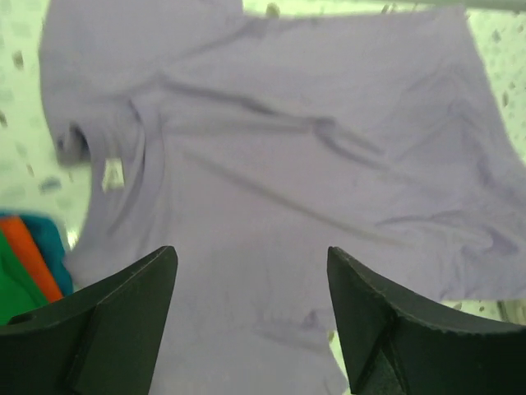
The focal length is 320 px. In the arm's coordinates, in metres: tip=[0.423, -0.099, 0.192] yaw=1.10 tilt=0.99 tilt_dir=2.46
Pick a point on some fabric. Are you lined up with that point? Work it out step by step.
Fabric: at (19, 238)
Where the gripper would land if lowered straight down: (199, 243)
Offset right in the image: about -0.151 m
Offset up in the image: about 0.005 m
Image right, in the arm's axes = (cos(yaw), sin(yaw)) = (cos(1.10), sin(1.10)) = (0.454, 0.891)
Image up, in the arm's axes = (-sin(yaw), cos(yaw)) = (-0.891, 0.454)
Move = offset right * image right + offset up * image up = -0.151 * (0.454, 0.891) + 0.005 * (-0.891, 0.454) = (-0.073, -0.132) m
Goal = tip + move = (0.423, -0.099) + (-0.073, -0.132) = (0.350, -0.231) m
Length of the move = sqrt((-0.073)^2 + (-0.132)^2) = 0.151 m
Lined up (within 0.02 m)? 0.151 >= 0.02, so no
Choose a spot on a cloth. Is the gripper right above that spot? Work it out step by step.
Cloth: at (43, 230)
Where the gripper would land if lowered straight down: (199, 243)
Offset right in the image: about -0.139 m
Offset up in the image: about 0.012 m
Image right, in the arm's axes = (cos(yaw), sin(yaw)) = (cos(1.10), sin(1.10)) = (0.454, 0.891)
Image up, in the arm's axes = (-sin(yaw), cos(yaw)) = (-0.891, 0.454)
Move = offset right * image right + offset up * image up = -0.139 * (0.454, 0.891) + 0.012 * (-0.891, 0.454) = (-0.074, -0.118) m
Goal = tip + move = (0.423, -0.099) + (-0.074, -0.118) = (0.349, -0.217) m
Length of the move = sqrt((-0.074)^2 + (-0.118)^2) = 0.139 m
Lined up (within 0.02 m)? 0.139 >= 0.02, so no
